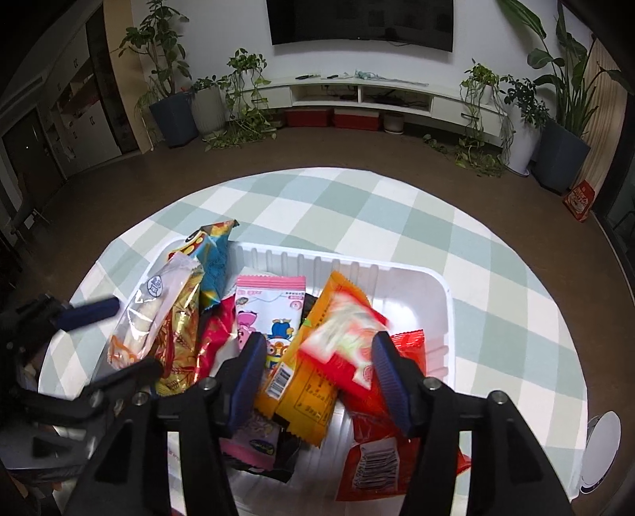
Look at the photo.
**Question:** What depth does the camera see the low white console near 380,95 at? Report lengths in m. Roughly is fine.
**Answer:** ~1.41 m.

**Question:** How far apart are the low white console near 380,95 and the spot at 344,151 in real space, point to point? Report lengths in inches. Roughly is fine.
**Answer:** ~26 in.

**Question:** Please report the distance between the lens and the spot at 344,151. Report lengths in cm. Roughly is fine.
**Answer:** ~137 cm.

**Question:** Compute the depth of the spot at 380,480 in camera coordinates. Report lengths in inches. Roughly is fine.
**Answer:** ~3 in.

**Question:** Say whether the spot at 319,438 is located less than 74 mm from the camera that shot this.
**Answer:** No.

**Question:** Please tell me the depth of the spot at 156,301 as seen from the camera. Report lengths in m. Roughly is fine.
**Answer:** ~0.13 m.

